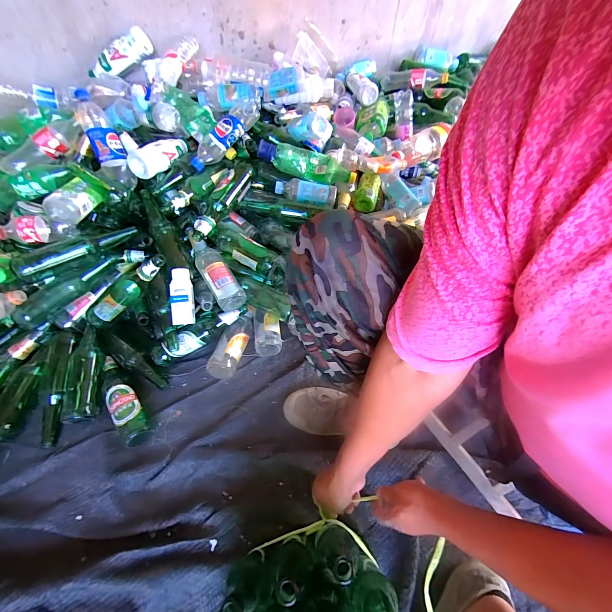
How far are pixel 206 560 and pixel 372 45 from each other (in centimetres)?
159.7

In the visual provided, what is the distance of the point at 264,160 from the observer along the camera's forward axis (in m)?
0.848

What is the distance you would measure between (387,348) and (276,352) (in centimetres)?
44.9

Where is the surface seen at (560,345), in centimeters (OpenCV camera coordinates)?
(16.8, 2.6, 19.3)

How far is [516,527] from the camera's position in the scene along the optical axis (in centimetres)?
32.0

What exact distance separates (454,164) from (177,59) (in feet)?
3.177

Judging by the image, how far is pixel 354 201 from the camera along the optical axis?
34.06 inches

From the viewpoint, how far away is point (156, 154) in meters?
0.740

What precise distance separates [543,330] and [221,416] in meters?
0.664

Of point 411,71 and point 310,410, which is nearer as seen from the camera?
point 310,410

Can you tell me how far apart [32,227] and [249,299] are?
1.650 ft

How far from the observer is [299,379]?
750 millimetres

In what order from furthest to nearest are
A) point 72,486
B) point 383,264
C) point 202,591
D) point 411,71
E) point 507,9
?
point 507,9
point 411,71
point 72,486
point 202,591
point 383,264

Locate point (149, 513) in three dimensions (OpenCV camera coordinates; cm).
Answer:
(-32.0, 42.5, 59.9)

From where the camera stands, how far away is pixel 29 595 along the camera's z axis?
483mm

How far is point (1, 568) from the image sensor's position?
0.521 m

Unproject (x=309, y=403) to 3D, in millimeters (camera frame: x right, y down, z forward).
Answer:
(9, 224, 674)

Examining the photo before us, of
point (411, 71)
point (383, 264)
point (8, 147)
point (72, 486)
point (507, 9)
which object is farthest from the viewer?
point (507, 9)

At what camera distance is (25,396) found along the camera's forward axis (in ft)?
2.204

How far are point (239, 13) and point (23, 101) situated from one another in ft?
2.148

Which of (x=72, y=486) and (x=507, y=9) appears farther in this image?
(x=507, y=9)

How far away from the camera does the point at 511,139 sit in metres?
0.156

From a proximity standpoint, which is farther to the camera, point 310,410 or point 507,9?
point 507,9
